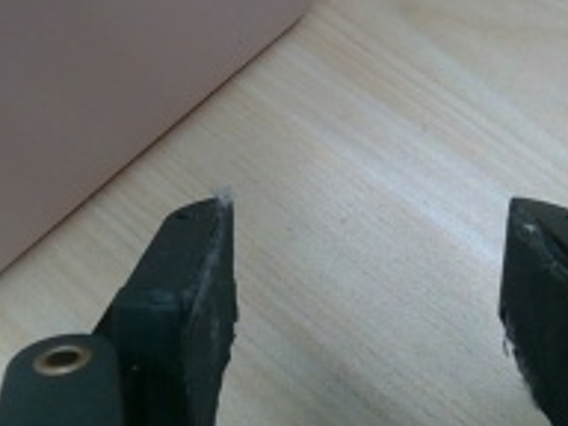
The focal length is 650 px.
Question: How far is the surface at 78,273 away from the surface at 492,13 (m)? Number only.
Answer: 0.135

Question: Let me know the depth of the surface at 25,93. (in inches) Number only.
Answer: 4.8

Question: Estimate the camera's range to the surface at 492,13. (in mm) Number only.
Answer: 185

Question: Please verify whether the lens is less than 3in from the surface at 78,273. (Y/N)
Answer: N

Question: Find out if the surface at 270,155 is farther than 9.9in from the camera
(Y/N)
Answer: N

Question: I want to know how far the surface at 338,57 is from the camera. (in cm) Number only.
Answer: 17.9

